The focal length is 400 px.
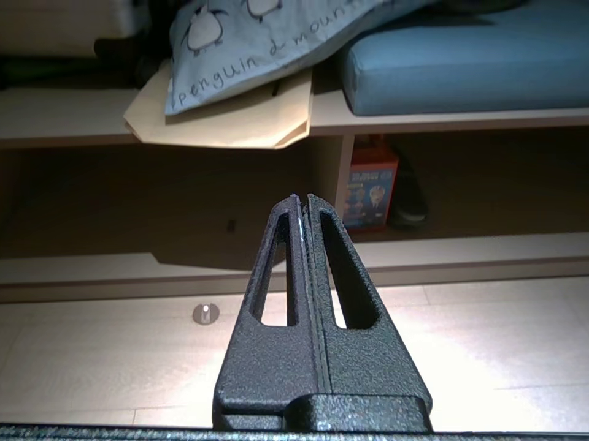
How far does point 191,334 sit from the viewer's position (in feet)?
2.74

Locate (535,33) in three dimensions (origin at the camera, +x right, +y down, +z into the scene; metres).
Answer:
(0.393, -0.306, 0.681)

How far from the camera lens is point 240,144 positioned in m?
0.59

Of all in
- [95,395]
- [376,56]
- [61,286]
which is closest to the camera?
[376,56]

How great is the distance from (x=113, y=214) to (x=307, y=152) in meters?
0.56

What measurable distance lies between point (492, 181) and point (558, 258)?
10.81 inches

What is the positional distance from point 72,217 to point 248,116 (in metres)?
0.61

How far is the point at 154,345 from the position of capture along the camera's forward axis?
814mm

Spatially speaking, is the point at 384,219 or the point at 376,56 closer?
the point at 376,56

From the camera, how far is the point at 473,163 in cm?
117.5

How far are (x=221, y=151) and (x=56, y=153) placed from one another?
508 millimetres

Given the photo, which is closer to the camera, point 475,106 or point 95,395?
point 475,106

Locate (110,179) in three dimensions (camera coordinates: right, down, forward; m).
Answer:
(-0.513, -0.115, 1.081)

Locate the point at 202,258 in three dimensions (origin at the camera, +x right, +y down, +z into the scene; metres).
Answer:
(-0.209, 0.086, 0.891)

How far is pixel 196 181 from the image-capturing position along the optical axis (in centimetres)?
108.5

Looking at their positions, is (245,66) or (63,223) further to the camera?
(63,223)

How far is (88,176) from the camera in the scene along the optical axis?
3.586ft

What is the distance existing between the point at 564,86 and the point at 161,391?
0.88 m

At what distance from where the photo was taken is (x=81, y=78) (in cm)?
75.0

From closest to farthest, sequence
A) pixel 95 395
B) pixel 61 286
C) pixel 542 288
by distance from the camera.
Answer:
pixel 95 395, pixel 61 286, pixel 542 288

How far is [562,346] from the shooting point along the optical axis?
2.774 ft

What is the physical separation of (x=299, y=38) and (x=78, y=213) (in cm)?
71.3

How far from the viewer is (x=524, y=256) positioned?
92.2 cm
